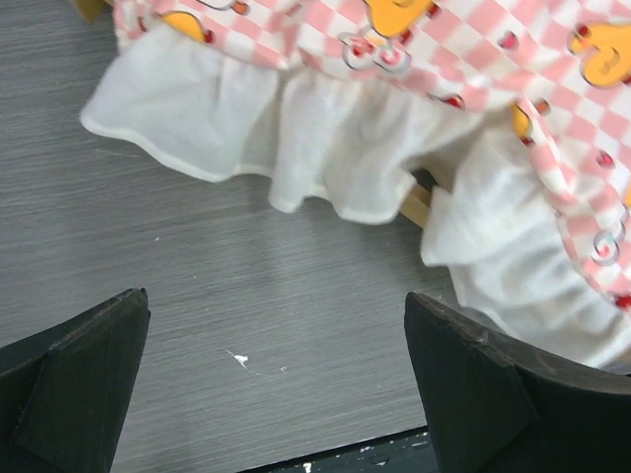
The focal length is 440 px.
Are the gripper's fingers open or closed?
Open, with nothing between them
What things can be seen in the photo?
A pink and white checked cloth with a white ruffle, a grey surface, some light brown strips partly under the cloth, and two dark gripper fingers.
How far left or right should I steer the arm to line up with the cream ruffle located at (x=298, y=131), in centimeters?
right 1.2
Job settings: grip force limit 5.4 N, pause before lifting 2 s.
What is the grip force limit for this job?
The grip force limit is 5.4 N.
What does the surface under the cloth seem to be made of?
It looks like grey wood or a wood-look laminate.
